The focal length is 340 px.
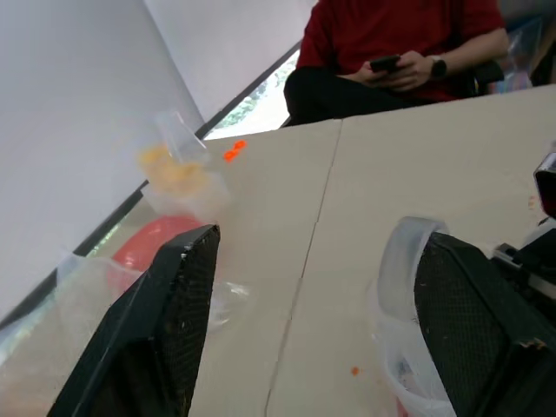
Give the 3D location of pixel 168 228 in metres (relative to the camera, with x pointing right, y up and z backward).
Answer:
(-0.161, -0.026, -0.506)

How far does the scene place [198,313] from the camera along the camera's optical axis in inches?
3.15

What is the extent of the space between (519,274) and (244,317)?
270 mm

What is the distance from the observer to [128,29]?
83.3cm

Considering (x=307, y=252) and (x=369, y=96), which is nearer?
(x=307, y=252)

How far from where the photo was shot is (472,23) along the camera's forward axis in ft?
3.008

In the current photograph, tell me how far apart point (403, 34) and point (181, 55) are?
640 millimetres

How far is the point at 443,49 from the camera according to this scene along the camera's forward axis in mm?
973

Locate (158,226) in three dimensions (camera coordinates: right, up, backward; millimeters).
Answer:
(-177, -24, -511)

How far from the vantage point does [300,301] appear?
1.231 ft

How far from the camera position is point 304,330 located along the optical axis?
347mm

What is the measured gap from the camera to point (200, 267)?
83 mm

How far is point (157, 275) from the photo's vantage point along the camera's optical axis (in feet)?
0.228

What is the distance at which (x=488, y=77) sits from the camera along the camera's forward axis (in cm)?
90.0

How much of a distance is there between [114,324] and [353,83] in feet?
2.788

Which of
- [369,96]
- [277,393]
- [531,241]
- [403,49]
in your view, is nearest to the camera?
[531,241]

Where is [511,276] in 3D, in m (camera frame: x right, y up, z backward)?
(0.137, -0.039, -0.197)

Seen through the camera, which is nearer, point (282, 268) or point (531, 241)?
point (531, 241)

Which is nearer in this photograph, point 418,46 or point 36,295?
point 36,295

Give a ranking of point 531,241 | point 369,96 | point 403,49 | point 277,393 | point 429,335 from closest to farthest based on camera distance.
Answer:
point 429,335 → point 531,241 → point 277,393 → point 369,96 → point 403,49

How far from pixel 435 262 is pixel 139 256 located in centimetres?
44.8

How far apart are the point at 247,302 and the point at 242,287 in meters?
0.025

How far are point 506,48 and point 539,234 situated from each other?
38.29 inches
